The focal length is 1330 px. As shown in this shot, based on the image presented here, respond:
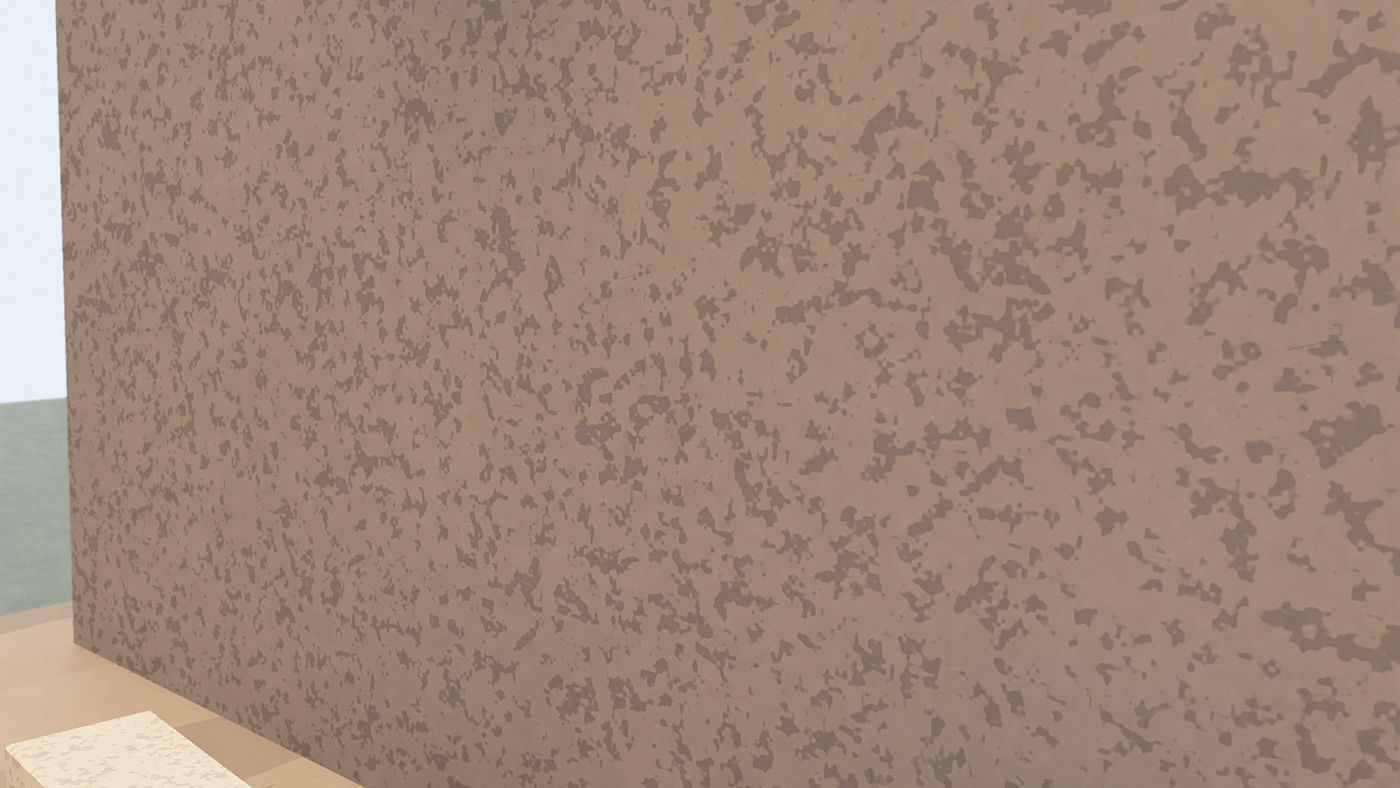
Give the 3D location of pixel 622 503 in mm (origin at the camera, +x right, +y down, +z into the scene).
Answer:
(-14, 20, 240)

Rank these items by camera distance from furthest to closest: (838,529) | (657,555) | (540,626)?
(540,626)
(657,555)
(838,529)

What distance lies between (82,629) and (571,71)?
237 millimetres

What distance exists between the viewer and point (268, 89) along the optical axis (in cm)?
29.4

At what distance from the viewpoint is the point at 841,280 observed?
20.7 centimetres

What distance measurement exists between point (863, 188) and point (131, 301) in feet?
0.718

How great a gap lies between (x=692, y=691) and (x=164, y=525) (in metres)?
0.173

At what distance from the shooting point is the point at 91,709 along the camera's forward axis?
1.091 feet

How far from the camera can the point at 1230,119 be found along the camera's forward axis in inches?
6.63

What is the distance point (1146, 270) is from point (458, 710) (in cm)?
16.8

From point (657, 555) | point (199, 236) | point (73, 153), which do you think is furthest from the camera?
point (73, 153)

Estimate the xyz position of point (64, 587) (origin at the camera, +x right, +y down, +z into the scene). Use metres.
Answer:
(-1.213, 0.369, 2.530)

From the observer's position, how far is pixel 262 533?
31.2 centimetres

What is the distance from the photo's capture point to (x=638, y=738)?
24.3 cm

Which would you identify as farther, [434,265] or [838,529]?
[434,265]

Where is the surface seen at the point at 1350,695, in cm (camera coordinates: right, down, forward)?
(8.2, 3.8, 16.6)

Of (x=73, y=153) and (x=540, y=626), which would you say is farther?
(x=73, y=153)

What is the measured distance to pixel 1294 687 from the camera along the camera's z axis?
170mm

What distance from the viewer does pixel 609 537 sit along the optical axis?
243 millimetres

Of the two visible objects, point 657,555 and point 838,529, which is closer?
point 838,529

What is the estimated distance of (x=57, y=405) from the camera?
4367 millimetres

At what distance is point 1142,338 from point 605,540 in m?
0.107

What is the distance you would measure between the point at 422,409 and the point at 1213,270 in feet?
0.526
